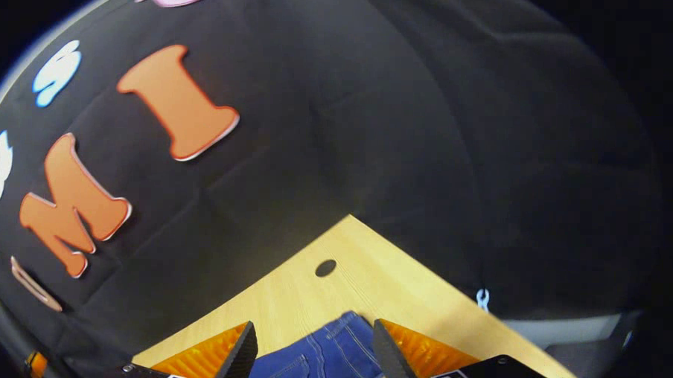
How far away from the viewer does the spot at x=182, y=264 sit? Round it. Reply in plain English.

It's 45 cm away.

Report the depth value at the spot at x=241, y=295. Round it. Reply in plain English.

The depth is 51 cm.

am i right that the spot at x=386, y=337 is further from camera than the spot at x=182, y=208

no

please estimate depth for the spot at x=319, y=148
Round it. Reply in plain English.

Close to 50 cm.

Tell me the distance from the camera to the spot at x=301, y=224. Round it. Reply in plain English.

Approximately 55 cm.

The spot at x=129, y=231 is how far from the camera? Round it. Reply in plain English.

It's about 37 cm away.

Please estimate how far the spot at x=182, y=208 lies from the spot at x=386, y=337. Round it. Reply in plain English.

I get 47 cm.

